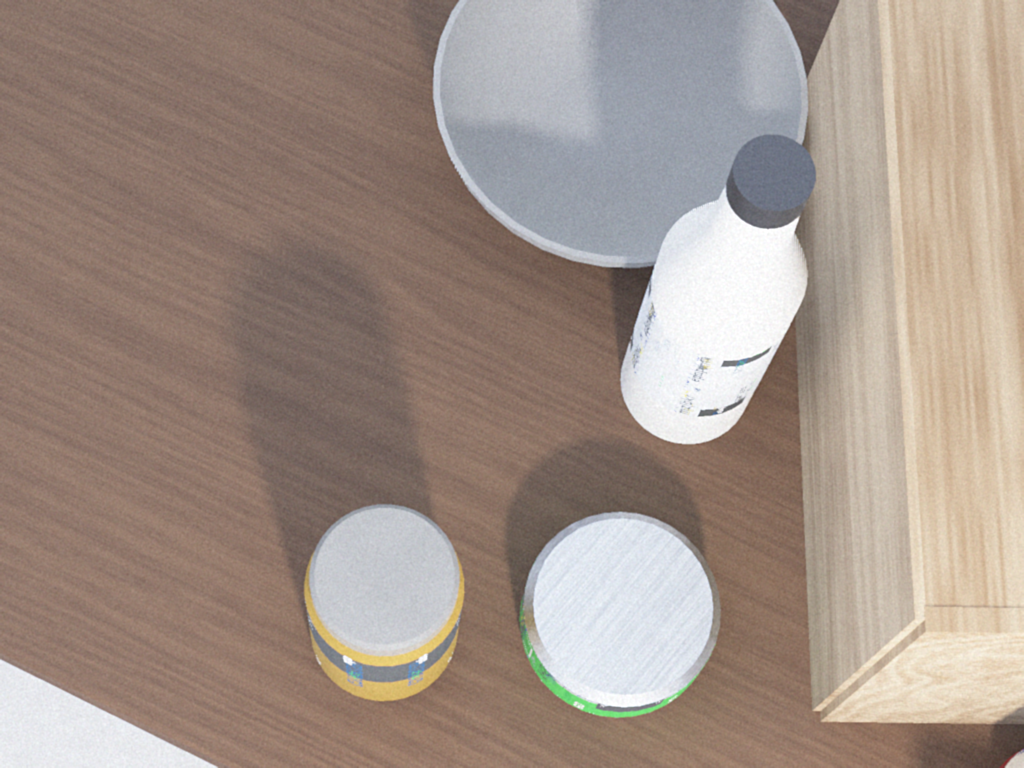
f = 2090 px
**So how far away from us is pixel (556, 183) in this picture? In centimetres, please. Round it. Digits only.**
99

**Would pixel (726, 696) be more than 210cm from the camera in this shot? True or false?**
false

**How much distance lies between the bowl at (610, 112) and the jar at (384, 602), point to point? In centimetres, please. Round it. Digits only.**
30

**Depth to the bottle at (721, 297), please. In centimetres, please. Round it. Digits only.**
81

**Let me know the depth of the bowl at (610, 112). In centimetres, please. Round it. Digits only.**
100

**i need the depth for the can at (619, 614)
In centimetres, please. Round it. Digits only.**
89

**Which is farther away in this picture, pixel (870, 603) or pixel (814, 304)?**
pixel (814, 304)

